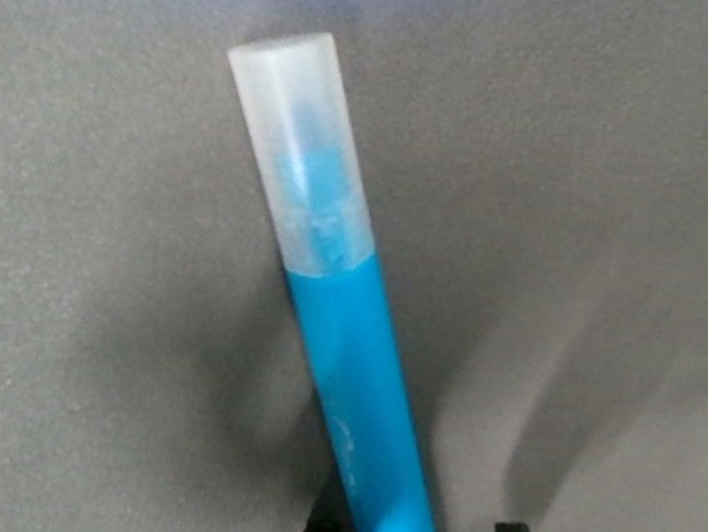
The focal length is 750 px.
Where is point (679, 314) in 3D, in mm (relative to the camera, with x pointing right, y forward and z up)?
(70, 153, -10)

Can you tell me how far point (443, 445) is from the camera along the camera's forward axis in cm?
15.5

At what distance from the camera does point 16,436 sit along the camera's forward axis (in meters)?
0.14

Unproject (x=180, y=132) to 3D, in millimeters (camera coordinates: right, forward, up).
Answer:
(-27, 123, 21)

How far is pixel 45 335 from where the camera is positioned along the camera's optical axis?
131 mm

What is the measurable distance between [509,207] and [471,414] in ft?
0.15

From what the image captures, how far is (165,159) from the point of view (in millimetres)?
124

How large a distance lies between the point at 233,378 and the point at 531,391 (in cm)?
6.1

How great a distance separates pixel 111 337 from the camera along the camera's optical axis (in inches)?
5.26

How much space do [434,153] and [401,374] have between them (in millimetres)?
41

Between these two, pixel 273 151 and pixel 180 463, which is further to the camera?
pixel 180 463

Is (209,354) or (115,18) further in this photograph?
(209,354)

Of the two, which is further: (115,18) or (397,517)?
(397,517)

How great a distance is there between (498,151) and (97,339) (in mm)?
77

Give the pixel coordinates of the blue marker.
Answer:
[354, 449]

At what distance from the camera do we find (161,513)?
0.15 meters

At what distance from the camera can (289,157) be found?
4.69 inches

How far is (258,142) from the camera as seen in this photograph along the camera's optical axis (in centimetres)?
12.2
